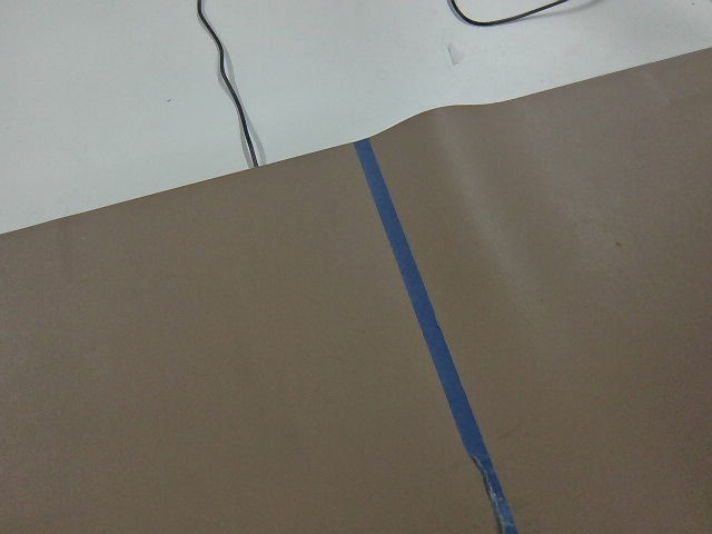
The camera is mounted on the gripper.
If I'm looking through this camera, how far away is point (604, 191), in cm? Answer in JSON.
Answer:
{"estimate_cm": 31.5}
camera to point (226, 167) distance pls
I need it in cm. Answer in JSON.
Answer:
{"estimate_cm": 45.3}
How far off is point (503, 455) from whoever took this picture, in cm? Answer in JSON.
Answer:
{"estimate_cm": 25.9}
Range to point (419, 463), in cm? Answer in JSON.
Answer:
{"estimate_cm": 26.0}
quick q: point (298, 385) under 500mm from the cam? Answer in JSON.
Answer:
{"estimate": true}
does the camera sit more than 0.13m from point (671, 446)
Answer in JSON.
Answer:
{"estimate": true}
